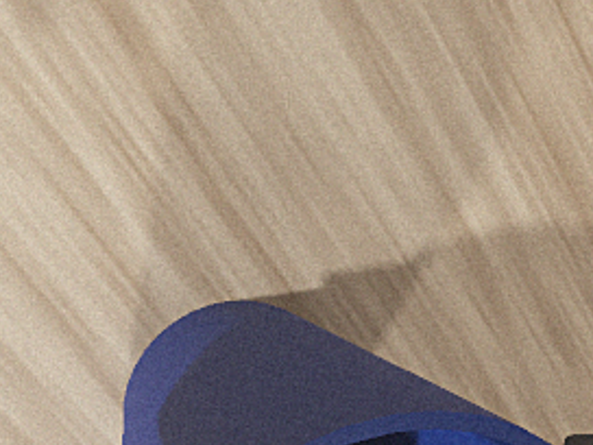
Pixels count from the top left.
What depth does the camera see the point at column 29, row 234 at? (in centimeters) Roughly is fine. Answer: 19 cm
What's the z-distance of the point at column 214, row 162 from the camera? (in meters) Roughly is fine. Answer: 0.20 m
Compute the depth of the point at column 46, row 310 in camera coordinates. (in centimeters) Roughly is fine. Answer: 20 cm
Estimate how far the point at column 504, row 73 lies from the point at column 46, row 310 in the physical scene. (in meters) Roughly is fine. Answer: 0.14 m
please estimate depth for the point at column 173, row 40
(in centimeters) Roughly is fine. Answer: 19 cm
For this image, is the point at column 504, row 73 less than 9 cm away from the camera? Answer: no
